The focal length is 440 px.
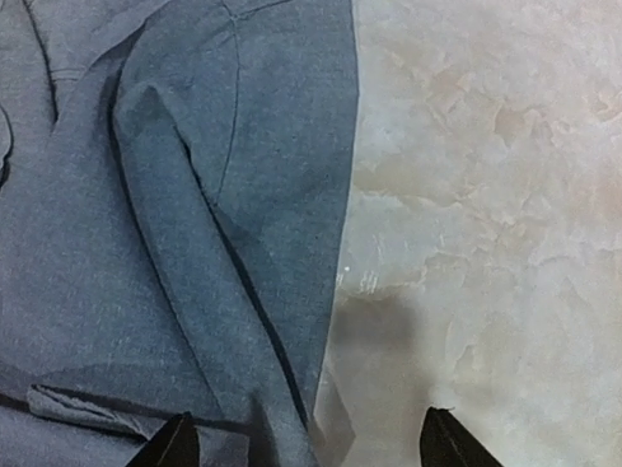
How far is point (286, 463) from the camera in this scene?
0.146m

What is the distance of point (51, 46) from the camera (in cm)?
19.0

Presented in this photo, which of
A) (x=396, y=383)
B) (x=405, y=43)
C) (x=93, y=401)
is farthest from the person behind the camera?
(x=405, y=43)

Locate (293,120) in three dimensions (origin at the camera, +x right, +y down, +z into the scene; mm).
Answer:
(-8, -50, 188)

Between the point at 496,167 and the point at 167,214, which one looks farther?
the point at 496,167

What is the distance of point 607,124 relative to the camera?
0.628 ft

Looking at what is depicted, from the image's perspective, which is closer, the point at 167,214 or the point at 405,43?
the point at 167,214

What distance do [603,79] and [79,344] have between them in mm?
292

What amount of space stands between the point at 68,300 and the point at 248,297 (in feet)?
0.247

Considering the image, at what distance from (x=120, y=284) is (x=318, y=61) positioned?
13.2 centimetres

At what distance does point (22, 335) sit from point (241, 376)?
102 mm

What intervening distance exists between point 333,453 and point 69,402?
11.5 centimetres

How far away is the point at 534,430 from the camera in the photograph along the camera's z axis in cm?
17.0

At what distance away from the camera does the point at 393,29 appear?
20.5cm

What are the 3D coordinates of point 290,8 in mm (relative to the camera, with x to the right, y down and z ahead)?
(-10, -110, 192)

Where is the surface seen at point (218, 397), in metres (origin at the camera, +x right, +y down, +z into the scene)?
(-0.035, 0.062, 0.154)

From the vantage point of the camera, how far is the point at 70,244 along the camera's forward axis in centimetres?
15.9

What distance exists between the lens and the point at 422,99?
0.198m

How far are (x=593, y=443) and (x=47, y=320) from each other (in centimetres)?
25.8

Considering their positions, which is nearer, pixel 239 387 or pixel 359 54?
pixel 239 387

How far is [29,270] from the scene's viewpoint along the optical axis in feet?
0.539

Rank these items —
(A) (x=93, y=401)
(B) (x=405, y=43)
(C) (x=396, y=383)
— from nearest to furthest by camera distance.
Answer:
(A) (x=93, y=401), (C) (x=396, y=383), (B) (x=405, y=43)

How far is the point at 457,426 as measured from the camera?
8.3 cm
